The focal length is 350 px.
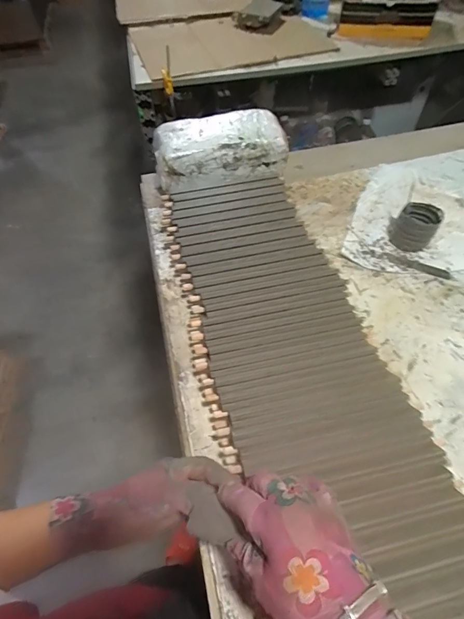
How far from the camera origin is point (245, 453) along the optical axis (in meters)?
0.37

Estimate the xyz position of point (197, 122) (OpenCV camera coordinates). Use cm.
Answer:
(-6.4, -34.8, 65.3)

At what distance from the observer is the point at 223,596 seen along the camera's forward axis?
34.0 cm

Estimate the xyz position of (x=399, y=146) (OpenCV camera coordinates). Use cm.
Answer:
(37.9, -37.0, 79.4)

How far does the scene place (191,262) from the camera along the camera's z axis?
535 millimetres

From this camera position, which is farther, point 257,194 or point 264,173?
point 264,173

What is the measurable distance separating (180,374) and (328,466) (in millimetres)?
218

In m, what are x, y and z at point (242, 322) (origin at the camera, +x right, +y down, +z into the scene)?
(0.013, 0.017, 0.462)

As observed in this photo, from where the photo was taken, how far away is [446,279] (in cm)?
56.5

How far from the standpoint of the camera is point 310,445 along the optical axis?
0.37 metres

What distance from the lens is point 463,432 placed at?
0.43 meters

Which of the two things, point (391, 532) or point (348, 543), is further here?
point (391, 532)

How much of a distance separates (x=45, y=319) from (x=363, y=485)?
5.976 ft

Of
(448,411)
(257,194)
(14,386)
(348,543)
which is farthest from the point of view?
(14,386)

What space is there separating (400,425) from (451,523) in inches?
3.67

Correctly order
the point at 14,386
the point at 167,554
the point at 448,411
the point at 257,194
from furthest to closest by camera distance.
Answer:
the point at 14,386, the point at 167,554, the point at 257,194, the point at 448,411

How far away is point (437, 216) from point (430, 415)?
32.2 centimetres

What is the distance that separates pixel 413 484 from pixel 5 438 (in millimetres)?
1510

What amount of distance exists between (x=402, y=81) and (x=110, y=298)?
166.7 cm

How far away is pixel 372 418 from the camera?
0.38 metres

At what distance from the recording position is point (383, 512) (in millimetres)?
333

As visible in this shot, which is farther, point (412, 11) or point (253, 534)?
point (412, 11)

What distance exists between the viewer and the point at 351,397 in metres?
0.40
